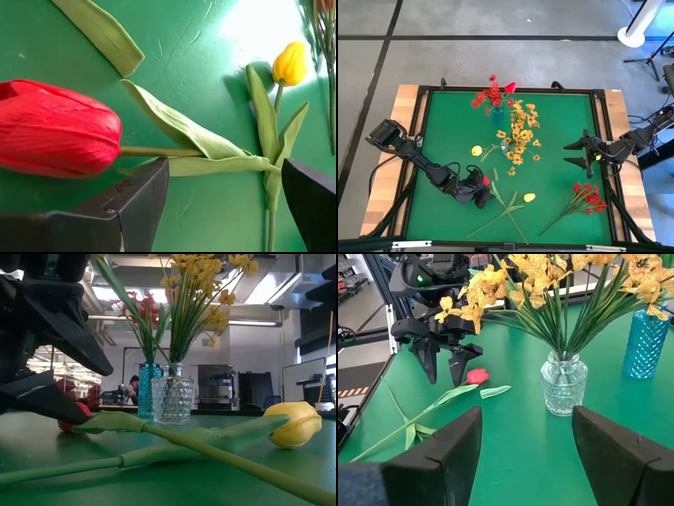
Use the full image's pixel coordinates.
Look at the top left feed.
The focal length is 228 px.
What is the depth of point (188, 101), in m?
0.149
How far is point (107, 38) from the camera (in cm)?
10.9
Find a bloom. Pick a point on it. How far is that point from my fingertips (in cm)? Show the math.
Where the fingertips would meet: pixel (218, 168), depth: about 11.0 cm
Bloom: pixel (45, 137), depth: about 7.5 cm
Ahead = object depth - fingertip depth = 7.5 - 11.0 = -3.5 cm
Right of the fingertips: about -6.1 cm
Down from the fingertips: about -1.6 cm
Total distance = sqrt(ahead^2 + right^2 + down^2) = sqrt((-3.5)^2 + (-6.1)^2 + (-1.6)^2) = 7.2 cm
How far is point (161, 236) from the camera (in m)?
0.120
